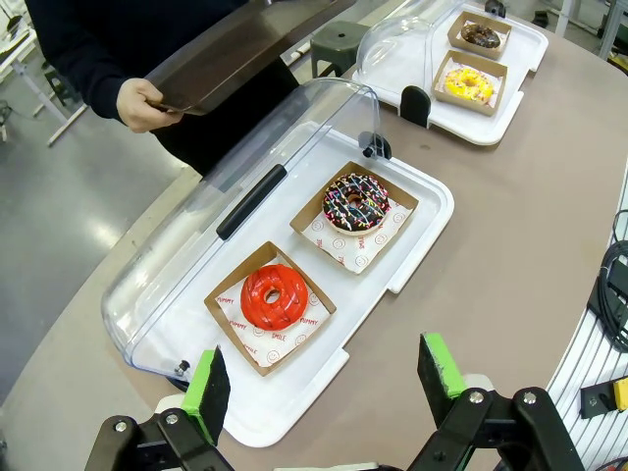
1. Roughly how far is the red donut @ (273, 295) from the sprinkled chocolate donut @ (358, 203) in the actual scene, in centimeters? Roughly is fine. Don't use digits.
seventeen centimetres
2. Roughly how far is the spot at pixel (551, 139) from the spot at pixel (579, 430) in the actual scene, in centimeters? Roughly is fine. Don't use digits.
fifty-three centimetres
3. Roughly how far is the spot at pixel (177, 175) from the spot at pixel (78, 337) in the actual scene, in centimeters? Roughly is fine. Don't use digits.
one hundred seven centimetres
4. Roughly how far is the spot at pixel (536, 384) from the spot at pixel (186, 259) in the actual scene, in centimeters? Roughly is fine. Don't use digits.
forty-six centimetres
